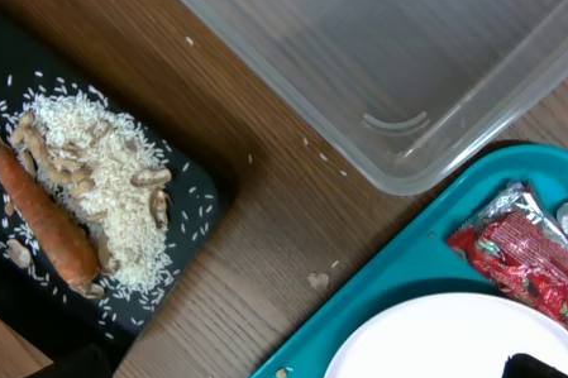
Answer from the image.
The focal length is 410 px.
Q1. After an up-down flip of the picture, where would the carrot sit relative to the red shiny wrapper: left or right?
A1. left

Q2. Which side of the frame, right or left, holds the red shiny wrapper?
A2. right

Q3. Which sideways error, right or left from the camera's view, does the gripper have when the carrot is the reference?
A3. right

